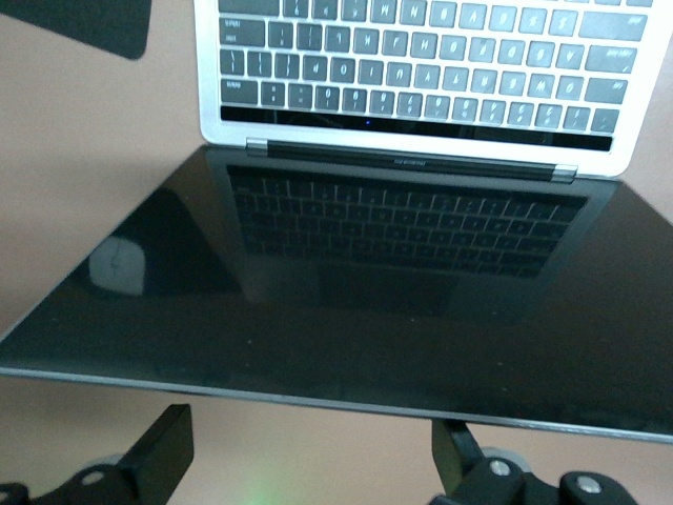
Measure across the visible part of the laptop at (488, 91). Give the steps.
Physical size ≈ 30.2 cm
Endpoints: (199, 91), (651, 91)
Size in pixels = 651 − 199 = 452 px
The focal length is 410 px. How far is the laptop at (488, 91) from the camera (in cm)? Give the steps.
Distance = focal length × physical size ÷ size in pixels = 410 × 30.2 ÷ 452 = 27.4 cm
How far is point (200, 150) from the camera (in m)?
0.291
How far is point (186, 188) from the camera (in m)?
0.242
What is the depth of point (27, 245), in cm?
33.9
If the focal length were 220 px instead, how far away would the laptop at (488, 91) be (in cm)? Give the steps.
Distance = focal length × physical size ÷ size in pixels = 220 × 30.2 ÷ 452 = 14.7 cm
